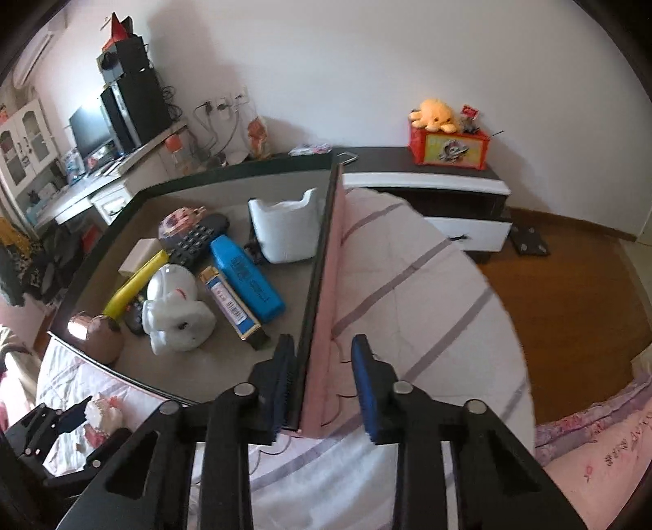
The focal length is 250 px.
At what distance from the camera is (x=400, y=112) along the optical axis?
90.1cm

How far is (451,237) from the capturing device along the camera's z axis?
0.94m

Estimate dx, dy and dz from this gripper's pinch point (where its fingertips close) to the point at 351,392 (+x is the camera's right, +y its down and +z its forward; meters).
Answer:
(0.017, 0.031, 0.010)

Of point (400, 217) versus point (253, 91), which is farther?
point (253, 91)

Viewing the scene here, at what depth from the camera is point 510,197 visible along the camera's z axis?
110.2 cm

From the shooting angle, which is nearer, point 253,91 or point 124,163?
point 124,163

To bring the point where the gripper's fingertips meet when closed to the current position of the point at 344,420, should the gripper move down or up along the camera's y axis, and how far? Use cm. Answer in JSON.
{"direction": "down", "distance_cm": 4.5}

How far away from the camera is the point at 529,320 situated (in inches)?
31.47

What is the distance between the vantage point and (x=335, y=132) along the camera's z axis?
3.362ft

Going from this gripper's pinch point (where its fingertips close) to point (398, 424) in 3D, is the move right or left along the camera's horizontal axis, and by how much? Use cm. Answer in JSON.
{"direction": "right", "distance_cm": 2.3}

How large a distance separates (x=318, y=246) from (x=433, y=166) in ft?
3.20

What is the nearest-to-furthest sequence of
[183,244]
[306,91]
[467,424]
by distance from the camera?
[467,424], [183,244], [306,91]

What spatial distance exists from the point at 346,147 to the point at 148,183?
90.0 centimetres

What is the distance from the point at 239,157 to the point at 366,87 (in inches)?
26.93

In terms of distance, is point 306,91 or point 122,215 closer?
point 122,215

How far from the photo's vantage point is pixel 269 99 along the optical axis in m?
0.91

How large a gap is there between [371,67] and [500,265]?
108.1 centimetres

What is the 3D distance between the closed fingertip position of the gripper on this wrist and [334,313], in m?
0.05

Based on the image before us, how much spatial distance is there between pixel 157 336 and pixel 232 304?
2.35 inches

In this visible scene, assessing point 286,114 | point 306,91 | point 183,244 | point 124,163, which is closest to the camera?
point 183,244

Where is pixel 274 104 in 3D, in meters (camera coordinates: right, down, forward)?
(-0.212, -0.798, 0.929)

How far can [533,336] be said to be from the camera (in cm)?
75.0

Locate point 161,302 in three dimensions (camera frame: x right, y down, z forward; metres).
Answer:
(-0.104, 0.015, 0.141)

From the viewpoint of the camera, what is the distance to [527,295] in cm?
87.0

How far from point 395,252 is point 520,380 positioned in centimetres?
14.2

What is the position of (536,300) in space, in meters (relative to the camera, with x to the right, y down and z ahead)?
(1.004, 0.096, 0.845)

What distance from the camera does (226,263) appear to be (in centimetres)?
19.8
